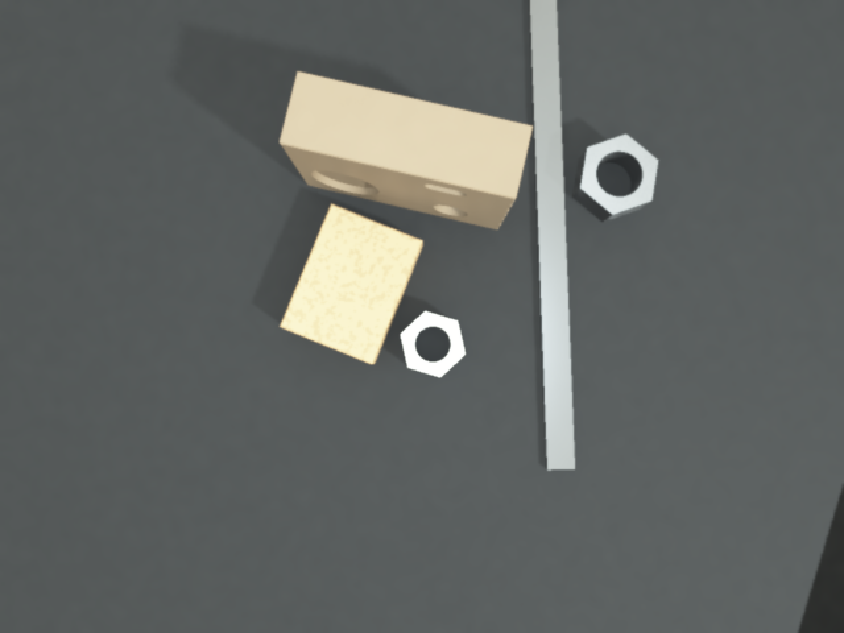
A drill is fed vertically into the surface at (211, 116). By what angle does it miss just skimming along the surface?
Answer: 90 deg
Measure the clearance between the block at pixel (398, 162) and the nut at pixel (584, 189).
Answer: 1.2 inches
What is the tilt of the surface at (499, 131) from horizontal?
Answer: 0 deg
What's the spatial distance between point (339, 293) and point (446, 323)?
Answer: 1.9 inches
